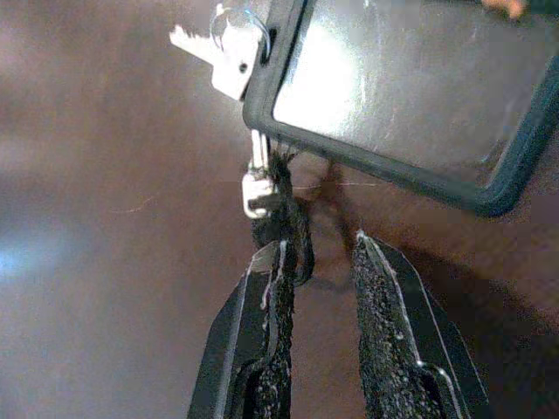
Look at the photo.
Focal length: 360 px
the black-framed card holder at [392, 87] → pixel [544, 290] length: 73 mm
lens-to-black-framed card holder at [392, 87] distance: 112 mm
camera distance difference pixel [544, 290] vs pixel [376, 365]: 22 mm
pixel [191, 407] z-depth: 64 mm
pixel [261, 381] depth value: 67 mm
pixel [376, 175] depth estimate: 119 mm
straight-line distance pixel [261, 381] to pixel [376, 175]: 76 mm
